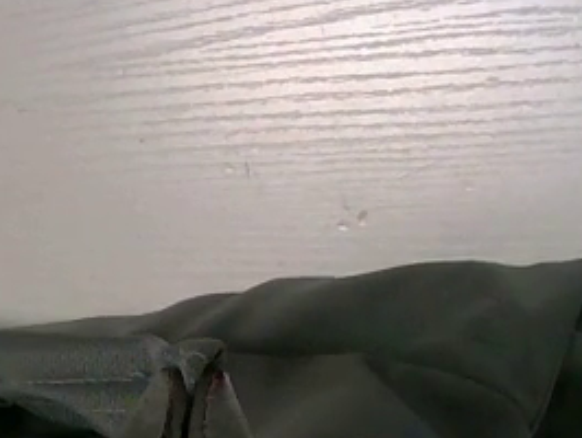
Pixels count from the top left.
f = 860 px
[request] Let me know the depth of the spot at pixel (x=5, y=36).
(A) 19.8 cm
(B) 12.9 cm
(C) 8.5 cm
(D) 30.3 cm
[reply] D
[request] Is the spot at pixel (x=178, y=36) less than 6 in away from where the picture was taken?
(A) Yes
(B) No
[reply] B
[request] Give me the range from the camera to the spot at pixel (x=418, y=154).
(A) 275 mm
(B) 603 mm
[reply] A
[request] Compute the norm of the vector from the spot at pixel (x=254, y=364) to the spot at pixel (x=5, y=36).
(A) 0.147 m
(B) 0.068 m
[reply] A
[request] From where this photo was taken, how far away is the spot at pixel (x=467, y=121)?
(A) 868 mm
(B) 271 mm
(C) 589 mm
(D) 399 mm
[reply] B
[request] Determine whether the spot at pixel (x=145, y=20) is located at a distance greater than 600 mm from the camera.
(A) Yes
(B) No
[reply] B
